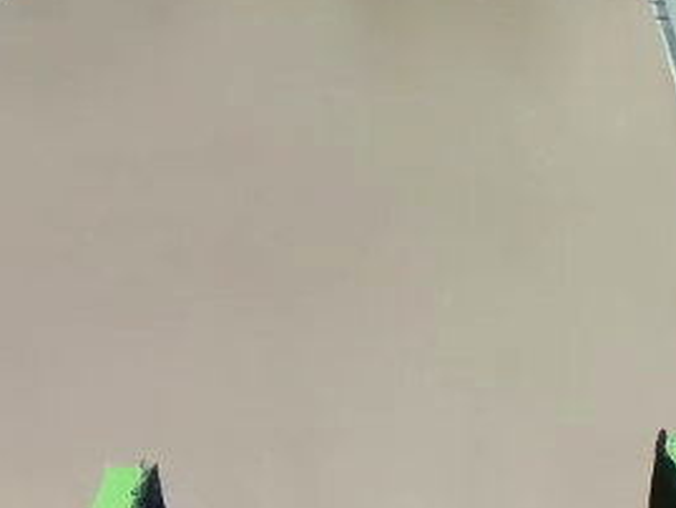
Operator: Give me the depth of the surface at x=518, y=84. (Unit: cm) Answer in JSON.
Robot: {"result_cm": 82.3}
Operator: I need to know which is nearer the camera, the surface at x=478, y=169 or the surface at x=644, y=26. Answer in JSON.
Robot: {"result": "surface at x=478, y=169"}
Operator: What's farther from the viewpoint: the surface at x=637, y=501 or the surface at x=468, y=149? Answer in JSON.
Robot: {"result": "surface at x=468, y=149"}
Operator: Taking 100 centimetres as the threshold, is the surface at x=634, y=491 beyond it from the camera? Answer in JSON.
Robot: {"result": false}
Operator: Checking: how far is the surface at x=353, y=305 from the surface at x=478, y=169 (cm)? Answer in JSON.
Robot: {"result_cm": 18.2}
